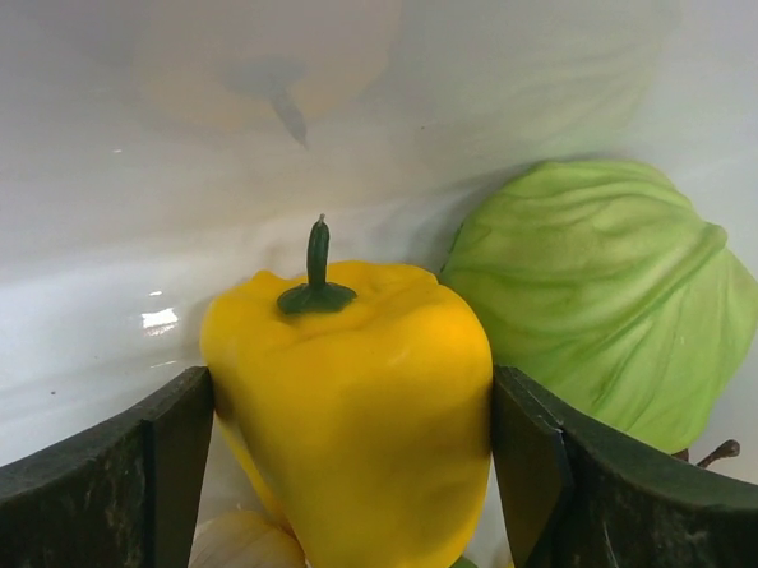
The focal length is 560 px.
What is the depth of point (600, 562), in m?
0.077
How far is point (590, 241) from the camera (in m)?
0.147
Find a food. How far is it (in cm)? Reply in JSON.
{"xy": [350, 363], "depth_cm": 11.8}
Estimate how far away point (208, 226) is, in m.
0.159
